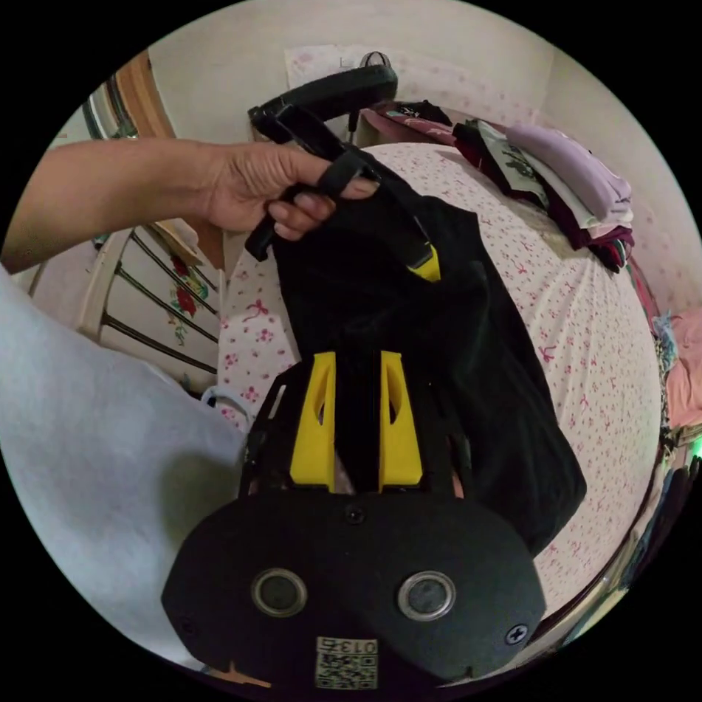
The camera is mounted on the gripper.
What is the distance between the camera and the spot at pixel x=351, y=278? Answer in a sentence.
The camera is 201 millimetres from the spot at pixel x=351, y=278.

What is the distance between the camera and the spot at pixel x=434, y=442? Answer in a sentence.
The camera is 67 millimetres from the spot at pixel x=434, y=442.

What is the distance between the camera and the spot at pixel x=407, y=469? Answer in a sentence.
The camera is 60 millimetres from the spot at pixel x=407, y=469.

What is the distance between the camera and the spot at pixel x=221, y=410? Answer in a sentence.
The camera is 186 millimetres from the spot at pixel x=221, y=410.

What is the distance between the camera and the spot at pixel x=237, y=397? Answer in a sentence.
The camera is 190 millimetres from the spot at pixel x=237, y=397.

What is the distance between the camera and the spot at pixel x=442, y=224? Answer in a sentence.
The camera is 227 millimetres from the spot at pixel x=442, y=224.

